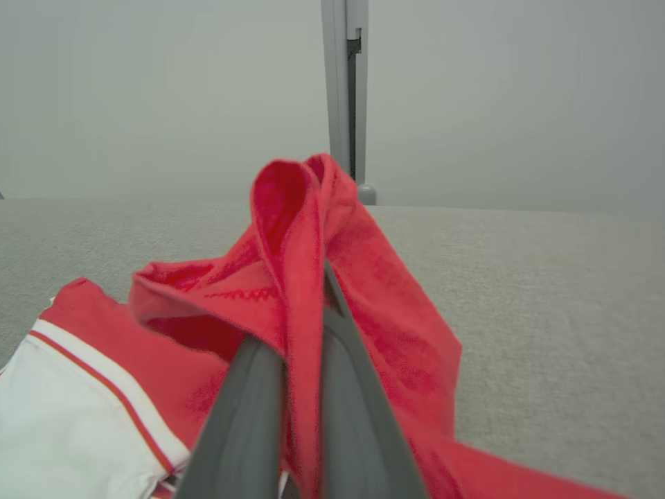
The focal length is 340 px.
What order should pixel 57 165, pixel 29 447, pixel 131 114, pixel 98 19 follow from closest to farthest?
pixel 29 447 < pixel 98 19 < pixel 131 114 < pixel 57 165

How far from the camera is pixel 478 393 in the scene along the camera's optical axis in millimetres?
188

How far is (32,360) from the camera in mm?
195

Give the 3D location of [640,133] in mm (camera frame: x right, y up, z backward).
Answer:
(450, 170, -510)

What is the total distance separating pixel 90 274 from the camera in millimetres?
278

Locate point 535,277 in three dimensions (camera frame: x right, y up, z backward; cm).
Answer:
(15.0, -2.1, -26.1)

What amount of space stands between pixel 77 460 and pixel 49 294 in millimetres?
171

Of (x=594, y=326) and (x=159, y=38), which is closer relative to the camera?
(x=594, y=326)

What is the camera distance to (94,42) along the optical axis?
1.831 ft

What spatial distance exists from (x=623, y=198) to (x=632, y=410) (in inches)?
20.99

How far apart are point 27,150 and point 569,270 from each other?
106.0cm

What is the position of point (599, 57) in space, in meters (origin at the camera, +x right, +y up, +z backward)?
(0.359, 0.258, -0.464)

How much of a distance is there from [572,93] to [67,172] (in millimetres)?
1021

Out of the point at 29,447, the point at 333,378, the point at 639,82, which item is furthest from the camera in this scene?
the point at 639,82

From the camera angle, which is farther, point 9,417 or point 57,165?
point 57,165

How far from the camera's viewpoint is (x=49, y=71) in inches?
23.83

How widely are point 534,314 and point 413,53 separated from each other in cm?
42.7

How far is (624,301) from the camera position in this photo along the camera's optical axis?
24.1cm

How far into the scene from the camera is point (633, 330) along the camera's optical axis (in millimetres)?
220

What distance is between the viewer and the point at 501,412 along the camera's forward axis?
0.18m

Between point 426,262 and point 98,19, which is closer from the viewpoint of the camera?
point 426,262

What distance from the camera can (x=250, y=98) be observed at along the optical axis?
1.889 feet

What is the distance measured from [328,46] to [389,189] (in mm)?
263
